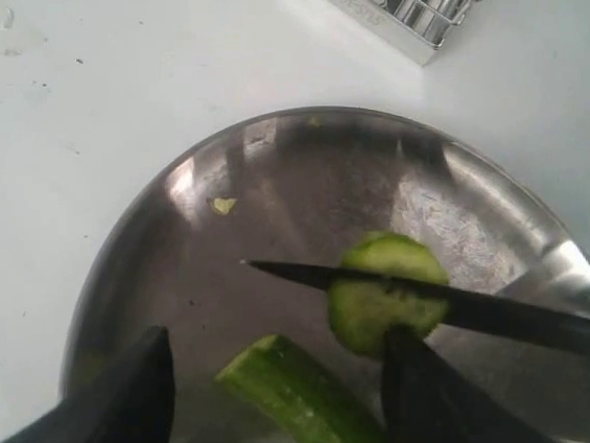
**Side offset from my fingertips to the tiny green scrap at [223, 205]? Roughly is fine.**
0.02 meters to the left

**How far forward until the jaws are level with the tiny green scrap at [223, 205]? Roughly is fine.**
0.11 meters

